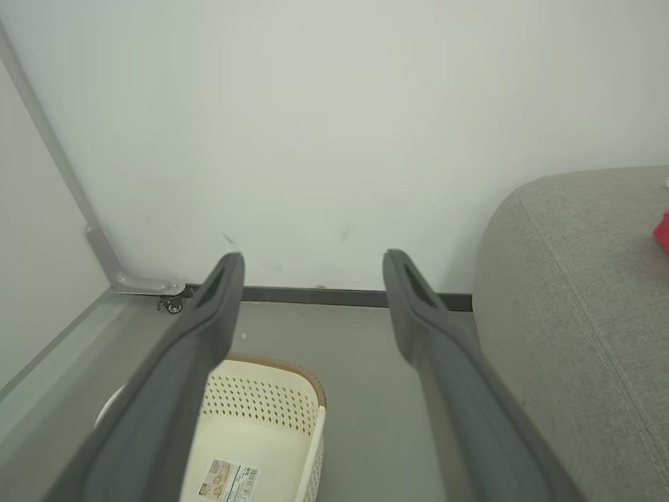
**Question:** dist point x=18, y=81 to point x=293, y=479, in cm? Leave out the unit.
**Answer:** 83.4

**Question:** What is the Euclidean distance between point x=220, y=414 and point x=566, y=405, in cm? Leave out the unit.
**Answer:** 50.3

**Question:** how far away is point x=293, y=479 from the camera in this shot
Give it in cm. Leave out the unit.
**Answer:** 49.9

